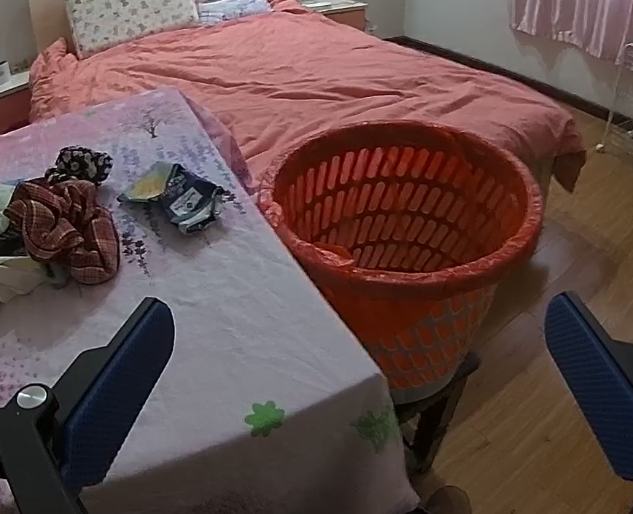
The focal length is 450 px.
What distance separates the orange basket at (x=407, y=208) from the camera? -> about 0.57 m
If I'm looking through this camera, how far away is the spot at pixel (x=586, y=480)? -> about 0.77 m
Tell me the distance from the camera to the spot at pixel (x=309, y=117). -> about 1.11 m
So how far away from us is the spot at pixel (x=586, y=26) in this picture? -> about 1.83 m
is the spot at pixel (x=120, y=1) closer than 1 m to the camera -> no
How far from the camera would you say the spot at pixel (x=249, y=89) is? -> about 1.31 m
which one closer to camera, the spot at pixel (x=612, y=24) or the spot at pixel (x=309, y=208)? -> the spot at pixel (x=309, y=208)
